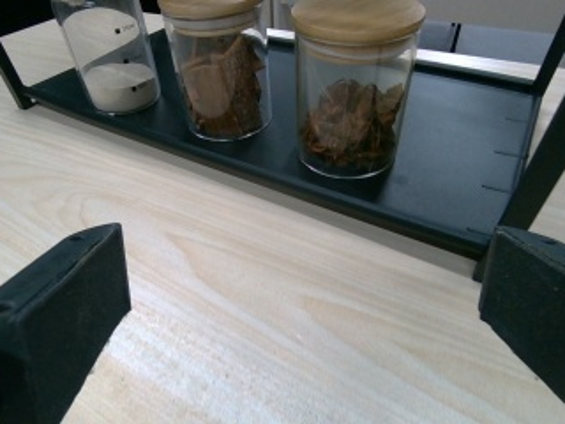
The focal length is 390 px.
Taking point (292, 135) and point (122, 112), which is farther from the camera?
point (122, 112)

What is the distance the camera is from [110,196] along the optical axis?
24.3 cm

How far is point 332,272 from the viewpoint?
0.643ft

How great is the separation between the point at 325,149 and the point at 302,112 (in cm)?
2.6

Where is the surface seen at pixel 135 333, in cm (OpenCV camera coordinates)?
(-6.7, 5.5, 17.2)

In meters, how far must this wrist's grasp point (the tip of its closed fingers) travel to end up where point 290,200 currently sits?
0.126

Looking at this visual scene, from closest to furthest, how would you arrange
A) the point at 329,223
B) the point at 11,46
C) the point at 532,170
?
the point at 532,170
the point at 329,223
the point at 11,46

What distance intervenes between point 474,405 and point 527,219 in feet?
0.248

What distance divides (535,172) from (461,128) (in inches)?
5.53

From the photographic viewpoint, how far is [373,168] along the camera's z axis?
23.3 cm

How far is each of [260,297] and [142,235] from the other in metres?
0.082

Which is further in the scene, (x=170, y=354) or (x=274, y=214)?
(x=274, y=214)

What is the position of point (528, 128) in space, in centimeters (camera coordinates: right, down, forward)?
(16.9, -5.8, 27.0)

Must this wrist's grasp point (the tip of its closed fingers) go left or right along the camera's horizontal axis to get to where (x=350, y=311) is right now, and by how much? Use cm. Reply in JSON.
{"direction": "right", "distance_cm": 2.7}

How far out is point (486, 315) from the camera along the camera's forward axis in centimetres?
8.9

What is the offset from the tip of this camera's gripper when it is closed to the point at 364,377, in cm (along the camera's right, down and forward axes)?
(2.9, 6.0, 4.4)

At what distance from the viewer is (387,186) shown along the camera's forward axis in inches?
9.01

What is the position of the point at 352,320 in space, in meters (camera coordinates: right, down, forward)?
(0.032, 0.049, 0.176)

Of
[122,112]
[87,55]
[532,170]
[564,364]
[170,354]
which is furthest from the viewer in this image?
[122,112]

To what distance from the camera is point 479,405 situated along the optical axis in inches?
5.85

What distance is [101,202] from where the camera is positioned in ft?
0.785

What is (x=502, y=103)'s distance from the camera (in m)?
0.296

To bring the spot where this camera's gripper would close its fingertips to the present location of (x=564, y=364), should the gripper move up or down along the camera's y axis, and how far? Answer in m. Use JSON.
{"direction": "down", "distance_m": 0.021}

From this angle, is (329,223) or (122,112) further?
(122,112)

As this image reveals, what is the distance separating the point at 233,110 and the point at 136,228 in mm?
101

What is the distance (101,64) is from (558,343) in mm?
300

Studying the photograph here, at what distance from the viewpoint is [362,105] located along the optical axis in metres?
0.204
